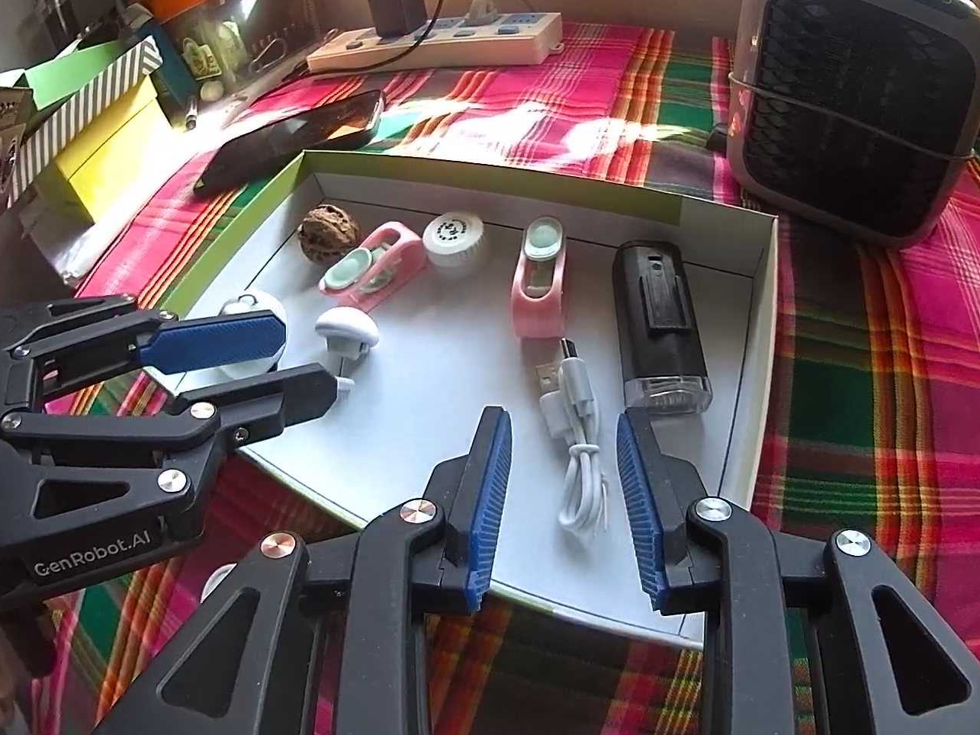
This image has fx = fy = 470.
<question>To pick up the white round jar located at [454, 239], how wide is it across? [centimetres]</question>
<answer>2.7 cm</answer>
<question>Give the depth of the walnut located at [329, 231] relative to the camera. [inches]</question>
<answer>7.6 in</answer>
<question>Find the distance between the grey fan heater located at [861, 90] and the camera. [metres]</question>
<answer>0.146 m</answer>
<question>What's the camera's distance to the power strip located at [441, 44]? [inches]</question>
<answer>13.6 in</answer>
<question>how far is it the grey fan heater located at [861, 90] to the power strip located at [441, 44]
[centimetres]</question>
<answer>32.7 cm</answer>
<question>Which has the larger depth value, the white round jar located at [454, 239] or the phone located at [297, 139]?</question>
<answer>the phone</answer>
